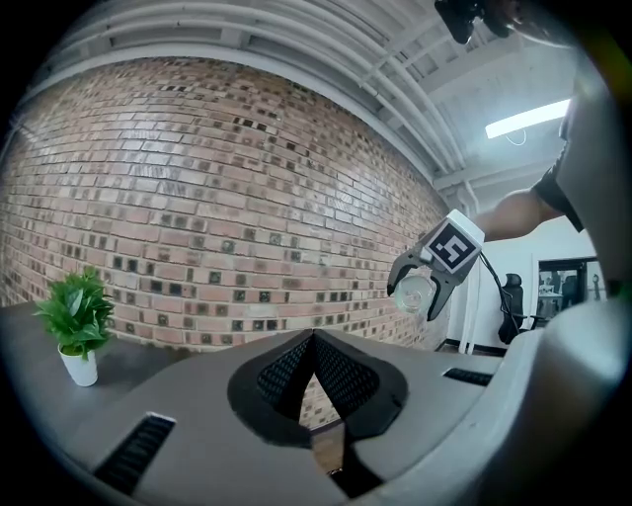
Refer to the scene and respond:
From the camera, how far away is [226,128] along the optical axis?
1.637 feet

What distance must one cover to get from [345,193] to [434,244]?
700 millimetres

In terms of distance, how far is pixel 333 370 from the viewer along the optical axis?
71mm

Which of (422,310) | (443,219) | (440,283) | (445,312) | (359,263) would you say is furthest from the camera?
(445,312)

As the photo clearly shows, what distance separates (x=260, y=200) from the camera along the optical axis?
57.3 cm

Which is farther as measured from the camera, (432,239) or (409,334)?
(409,334)

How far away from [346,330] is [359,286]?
0.850 feet

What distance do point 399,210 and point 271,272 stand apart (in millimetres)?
1084

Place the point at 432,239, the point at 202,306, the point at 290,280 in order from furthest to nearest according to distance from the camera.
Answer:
the point at 290,280 > the point at 202,306 > the point at 432,239

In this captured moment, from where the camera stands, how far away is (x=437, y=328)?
1.55m

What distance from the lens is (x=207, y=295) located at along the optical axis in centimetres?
46.0

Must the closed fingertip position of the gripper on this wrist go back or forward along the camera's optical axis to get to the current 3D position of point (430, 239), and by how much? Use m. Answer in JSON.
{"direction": "forward", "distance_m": 0.078}

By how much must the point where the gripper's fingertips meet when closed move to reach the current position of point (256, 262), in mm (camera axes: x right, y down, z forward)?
(-235, -16, 446)

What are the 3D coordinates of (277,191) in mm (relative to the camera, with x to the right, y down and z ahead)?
(-160, -268, 612)

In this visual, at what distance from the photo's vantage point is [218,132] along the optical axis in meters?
0.48

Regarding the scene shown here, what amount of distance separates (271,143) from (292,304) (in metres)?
0.75

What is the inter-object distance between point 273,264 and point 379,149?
1.24 metres

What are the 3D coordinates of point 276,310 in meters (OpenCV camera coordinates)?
(-0.156, 0.240, 0.582)

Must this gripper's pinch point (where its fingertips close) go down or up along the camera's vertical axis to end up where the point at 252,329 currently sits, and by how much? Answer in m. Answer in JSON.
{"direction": "down", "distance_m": 0.251}

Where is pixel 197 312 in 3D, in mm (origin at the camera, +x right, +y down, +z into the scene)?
(-424, 217, 434)

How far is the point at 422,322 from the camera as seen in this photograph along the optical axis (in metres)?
1.25

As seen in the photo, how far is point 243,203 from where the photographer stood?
1.771 ft

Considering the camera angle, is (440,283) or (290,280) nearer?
(440,283)

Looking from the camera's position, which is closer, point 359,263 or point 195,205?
point 195,205

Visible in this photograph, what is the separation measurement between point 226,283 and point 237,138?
622mm

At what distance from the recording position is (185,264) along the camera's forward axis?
1.402 ft

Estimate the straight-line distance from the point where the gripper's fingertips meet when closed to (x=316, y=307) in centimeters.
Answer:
59.8
